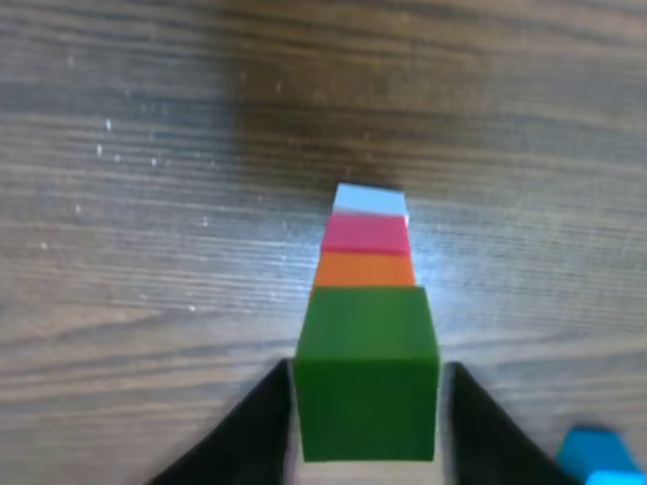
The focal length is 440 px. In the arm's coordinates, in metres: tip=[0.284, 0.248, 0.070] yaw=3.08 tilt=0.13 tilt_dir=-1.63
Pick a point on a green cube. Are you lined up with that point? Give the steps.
Green cube: pixel (367, 367)
Where the gripper would land: (368, 382)
Offset right in the image: about 0.000 m
Offset up in the image: about 0.014 m
Image right, in the arm's axes = (cos(yaw), sin(yaw)) = (cos(3.08), sin(3.08)) = (-0.998, 0.062)
Image up, in the arm's axes = (-sin(yaw), cos(yaw)) = (-0.062, -0.998)
Move = offset right * image right + offset up * image up = 0.000 * (-0.998, 0.062) + 0.014 * (-0.062, -0.998) = (-0.001, -0.014) m
New position = tip + move = (0.284, 0.248) + (-0.001, -0.014) = (0.283, 0.234) m
Distance to move = sqrt((-0.001)^2 + (-0.014)^2) = 0.014 m
Lined up (within 0.02 m)? 0.014 < 0.02, so yes
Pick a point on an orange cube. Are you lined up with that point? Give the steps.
Orange cube: pixel (364, 268)
Where the gripper would land: (368, 382)
Offset right in the image: about -0.001 m
Offset up in the image: about 0.018 m
Image right, in the arm's axes = (cos(yaw), sin(yaw)) = (cos(3.08), sin(3.08)) = (-0.998, 0.062)
Image up, in the arm's axes = (-sin(yaw), cos(yaw)) = (-0.062, -0.998)
Move = offset right * image right + offset up * image up = -0.001 * (-0.998, 0.062) + 0.018 * (-0.062, -0.998) = (0.000, -0.018) m
New position = tip + move = (0.284, 0.248) + (0.000, -0.018) = (0.284, 0.230) m
Distance to move = sqrt(0.000^2 + (-0.018)^2) = 0.018 m
Lined up (within 0.02 m)? 0.018 < 0.02, so yes
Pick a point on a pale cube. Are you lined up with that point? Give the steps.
Pale cube: pixel (371, 201)
Where the gripper would land: (368, 382)
Offset right in the image: about 0.000 m
Offset up in the image: about 0.022 m
Image right, in the arm's axes = (cos(yaw), sin(yaw)) = (cos(3.08), sin(3.08)) = (-0.998, 0.062)
Image up, in the arm's axes = (-sin(yaw), cos(yaw)) = (-0.062, -0.998)
Move = offset right * image right + offset up * image up = 0.000 * (-0.998, 0.062) + 0.022 * (-0.062, -0.998) = (-0.001, -0.022) m
New position = tip + move = (0.284, 0.248) + (-0.001, -0.022) = (0.283, 0.226) m
Distance to move = sqrt((-0.001)^2 + (-0.022)^2) = 0.022 m
Lined up (within 0.02 m)? 0.022 >= 0.02, so no
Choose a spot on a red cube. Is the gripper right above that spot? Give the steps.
Red cube: pixel (367, 231)
Where the gripper would land: (368, 382)
Offset right in the image: about -0.001 m
Offset up in the image: about 0.020 m
Image right, in the arm's axes = (cos(yaw), sin(yaw)) = (cos(3.08), sin(3.08)) = (-0.998, 0.062)
Image up, in the arm's axes = (-sin(yaw), cos(yaw)) = (-0.062, -0.998)
Move = offset right * image right + offset up * image up = -0.001 * (-0.998, 0.062) + 0.020 * (-0.062, -0.998) = (0.000, -0.020) m
New position = tip + move = (0.284, 0.248) + (0.000, -0.020) = (0.284, 0.228) m
Distance to move = sqrt(0.000^2 + (-0.020)^2) = 0.02000 m
Lined up (within 0.02 m)? 0.02000 >= 0.02, so no
